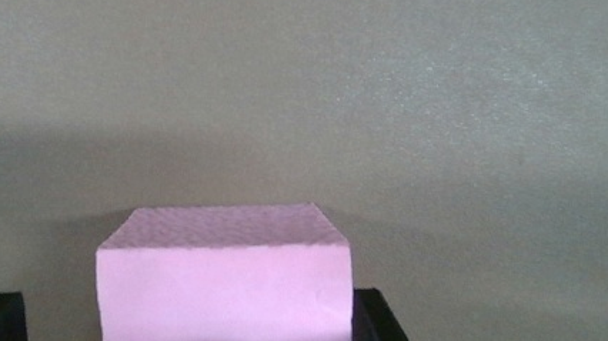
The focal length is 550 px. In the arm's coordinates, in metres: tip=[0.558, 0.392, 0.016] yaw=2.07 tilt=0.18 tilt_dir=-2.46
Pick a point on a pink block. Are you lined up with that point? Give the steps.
Pink block: at (223, 317)
Where the gripper would land: (189, 298)
Offset right in the picture ≈ 0.011 m
Offset up in the picture ≈ 0.009 m (measured parallel to the ground, though from here the point appears below the landing spot)
Picture right, in the arm's axes = (cos(yaw), sin(yaw)) = (cos(2.07), sin(2.07)) = (-0.479, 0.878)
Picture up, in the arm's axes = (-sin(yaw), cos(yaw)) = (-0.878, -0.479)
Move = offset right * picture right + offset up * picture up = 0.011 * (-0.479, 0.878) + 0.009 * (-0.878, -0.479) = (-0.013, 0.005) m
Target = tip + move = (0.558, 0.392) + (-0.013, 0.005) = (0.545, 0.397) m
Length of the move = sqrt((-0.013)^2 + 0.005^2) = 0.014 m
Lined up (within 0.02 m)? 0.014 < 0.02, so yes
